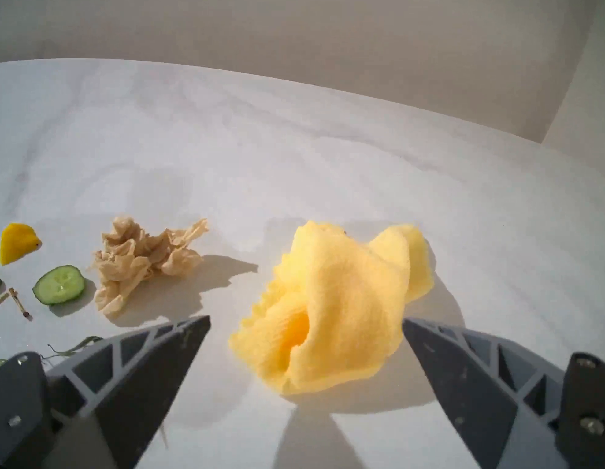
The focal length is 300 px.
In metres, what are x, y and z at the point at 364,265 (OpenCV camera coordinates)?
(0.033, 0.017, 0.158)

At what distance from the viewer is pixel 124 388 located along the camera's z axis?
6.2cm

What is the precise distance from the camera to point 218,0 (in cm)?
69.6

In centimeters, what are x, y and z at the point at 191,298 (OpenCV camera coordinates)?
(-6.8, 3.9, 17.8)

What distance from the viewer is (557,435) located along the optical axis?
0.139 ft

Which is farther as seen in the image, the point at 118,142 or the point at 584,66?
the point at 584,66

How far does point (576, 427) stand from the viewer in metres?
0.042

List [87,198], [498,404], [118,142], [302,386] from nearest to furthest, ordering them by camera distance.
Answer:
[498,404], [302,386], [87,198], [118,142]

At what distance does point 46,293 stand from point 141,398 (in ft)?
0.445

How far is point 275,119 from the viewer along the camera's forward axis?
0.456 meters

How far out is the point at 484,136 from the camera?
2.024ft

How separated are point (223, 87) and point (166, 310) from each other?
51.2cm

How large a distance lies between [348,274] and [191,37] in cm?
88.4

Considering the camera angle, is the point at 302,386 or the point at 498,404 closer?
the point at 498,404

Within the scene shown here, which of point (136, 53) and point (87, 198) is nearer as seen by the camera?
point (87, 198)

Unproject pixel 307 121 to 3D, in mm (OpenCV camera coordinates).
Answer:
(7, -182, 472)

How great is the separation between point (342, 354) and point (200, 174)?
0.752 feet

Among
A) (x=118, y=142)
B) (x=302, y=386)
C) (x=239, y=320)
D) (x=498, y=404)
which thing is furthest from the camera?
(x=118, y=142)

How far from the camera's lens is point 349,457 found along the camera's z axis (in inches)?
4.83

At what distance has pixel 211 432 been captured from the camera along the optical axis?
4.85 inches

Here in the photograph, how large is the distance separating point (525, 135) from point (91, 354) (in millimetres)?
1166

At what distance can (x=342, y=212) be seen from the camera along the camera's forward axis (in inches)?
10.99

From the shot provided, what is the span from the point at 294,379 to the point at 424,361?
6.4cm
